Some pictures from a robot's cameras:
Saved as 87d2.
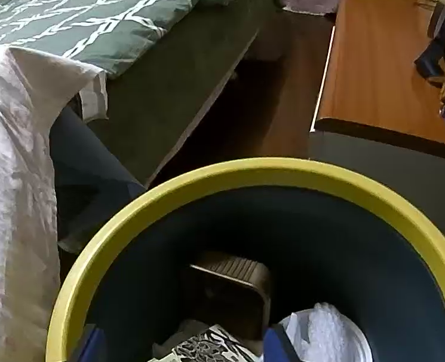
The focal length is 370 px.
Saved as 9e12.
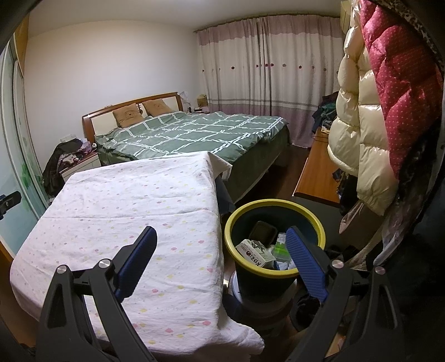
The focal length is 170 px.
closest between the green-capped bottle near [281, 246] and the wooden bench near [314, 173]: green-capped bottle
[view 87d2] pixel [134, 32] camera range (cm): 84.1
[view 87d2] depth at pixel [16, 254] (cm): 17.9
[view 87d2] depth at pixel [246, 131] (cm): 153.1
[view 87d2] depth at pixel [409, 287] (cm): 20.6
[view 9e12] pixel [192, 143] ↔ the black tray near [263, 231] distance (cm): 105.1
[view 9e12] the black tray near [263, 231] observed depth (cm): 44.9
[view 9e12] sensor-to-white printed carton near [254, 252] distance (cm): 32.7
